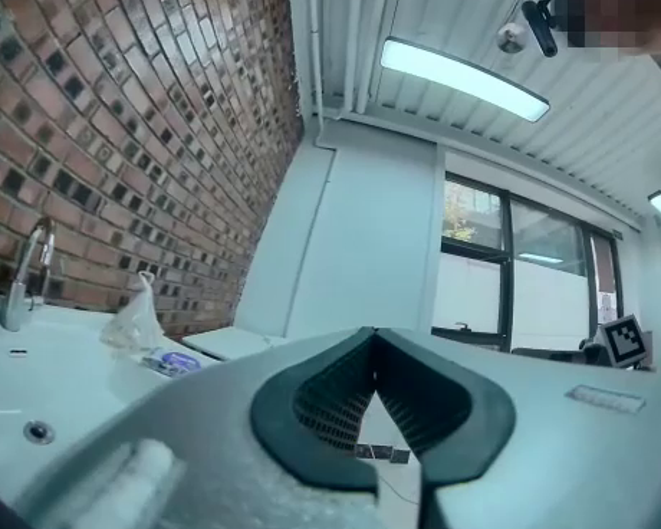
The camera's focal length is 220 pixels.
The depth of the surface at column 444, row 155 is 1.71 m.
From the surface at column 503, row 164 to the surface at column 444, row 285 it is 1.44 m.
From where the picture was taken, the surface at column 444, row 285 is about 1.86 m away.
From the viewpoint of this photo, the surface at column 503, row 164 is 1.64 m away.
